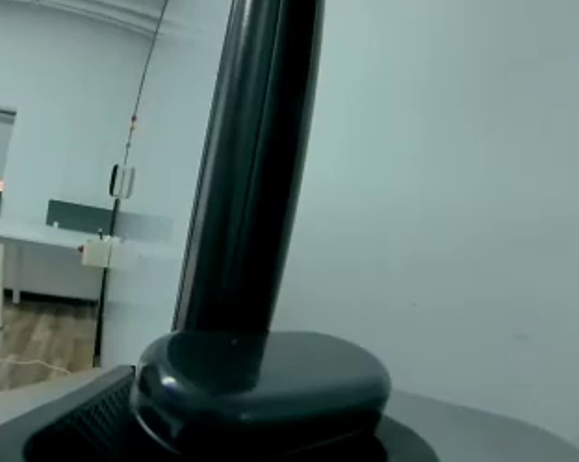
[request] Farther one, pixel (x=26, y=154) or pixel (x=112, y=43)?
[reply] Pixel (x=112, y=43).
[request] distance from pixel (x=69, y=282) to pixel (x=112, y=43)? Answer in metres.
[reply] 2.37 meters.
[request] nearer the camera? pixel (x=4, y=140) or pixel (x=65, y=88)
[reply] Pixel (x=4, y=140).
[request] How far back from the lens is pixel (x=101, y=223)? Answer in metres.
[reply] 2.08 meters.
